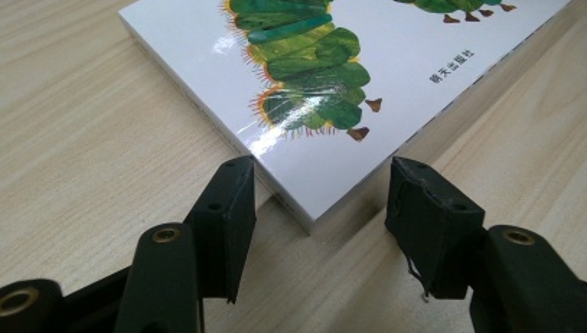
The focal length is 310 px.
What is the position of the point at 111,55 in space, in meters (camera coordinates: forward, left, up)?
(0.150, 0.087, 0.053)

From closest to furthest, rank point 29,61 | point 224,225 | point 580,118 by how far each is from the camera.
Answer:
point 224,225
point 580,118
point 29,61

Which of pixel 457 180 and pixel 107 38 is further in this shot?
pixel 107 38

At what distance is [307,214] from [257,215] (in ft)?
0.065

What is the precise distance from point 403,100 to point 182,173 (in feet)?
0.286

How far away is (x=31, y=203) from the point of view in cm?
11.4

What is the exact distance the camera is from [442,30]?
5.51 inches

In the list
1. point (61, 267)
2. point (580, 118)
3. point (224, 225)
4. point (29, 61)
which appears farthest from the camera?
point (29, 61)

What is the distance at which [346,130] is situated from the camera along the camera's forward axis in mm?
107

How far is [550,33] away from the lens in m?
0.152

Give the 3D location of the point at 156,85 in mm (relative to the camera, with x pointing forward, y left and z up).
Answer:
(140, 61, 36)

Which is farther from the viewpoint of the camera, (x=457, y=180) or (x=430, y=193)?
(x=457, y=180)

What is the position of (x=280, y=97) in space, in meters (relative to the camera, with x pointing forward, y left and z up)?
(0.115, 0.005, 0.025)

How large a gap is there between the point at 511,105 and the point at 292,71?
9.5 cm

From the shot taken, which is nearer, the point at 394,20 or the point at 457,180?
the point at 457,180

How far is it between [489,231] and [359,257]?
0.045 m

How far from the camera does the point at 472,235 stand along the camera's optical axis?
6.9 centimetres

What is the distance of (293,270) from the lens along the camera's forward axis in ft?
0.333

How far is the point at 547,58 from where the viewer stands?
144mm

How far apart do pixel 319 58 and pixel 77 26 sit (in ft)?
0.418

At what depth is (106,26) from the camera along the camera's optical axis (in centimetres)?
15.9

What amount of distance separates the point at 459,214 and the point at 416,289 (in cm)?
4.2

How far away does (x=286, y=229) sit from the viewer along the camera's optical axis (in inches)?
4.24
